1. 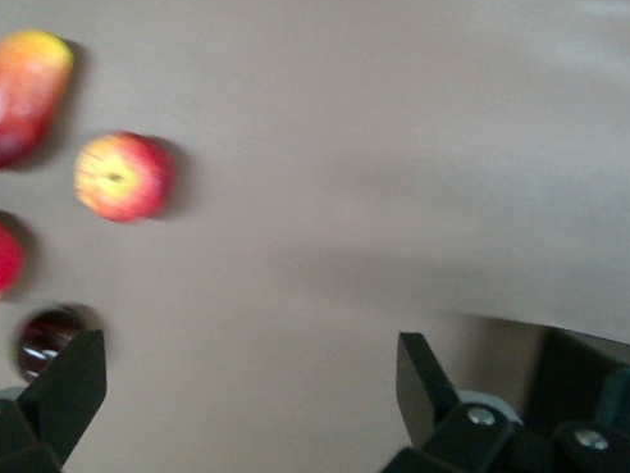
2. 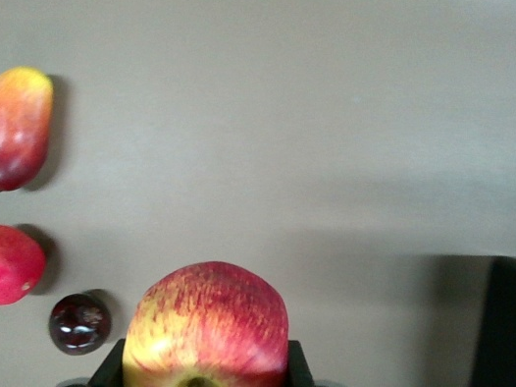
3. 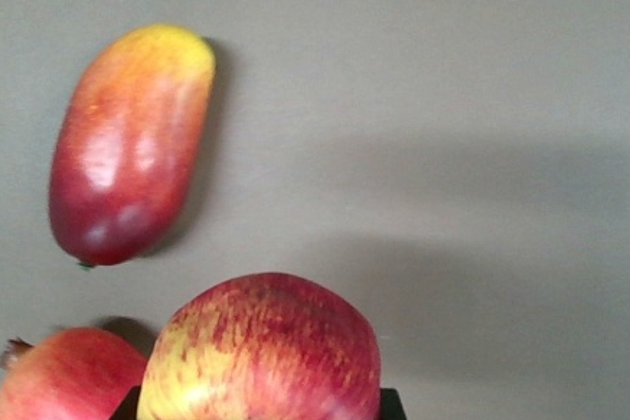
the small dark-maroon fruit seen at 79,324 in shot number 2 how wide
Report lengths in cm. My estimate is 5.8 centimeters.
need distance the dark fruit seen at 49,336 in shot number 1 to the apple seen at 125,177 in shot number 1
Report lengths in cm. Roughly 14.3 centimeters.
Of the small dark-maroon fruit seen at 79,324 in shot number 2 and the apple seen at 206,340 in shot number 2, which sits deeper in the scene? The small dark-maroon fruit is the more distant one.
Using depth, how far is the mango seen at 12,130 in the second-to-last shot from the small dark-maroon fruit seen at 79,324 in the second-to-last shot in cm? Around 19.2 centimeters, point to point.
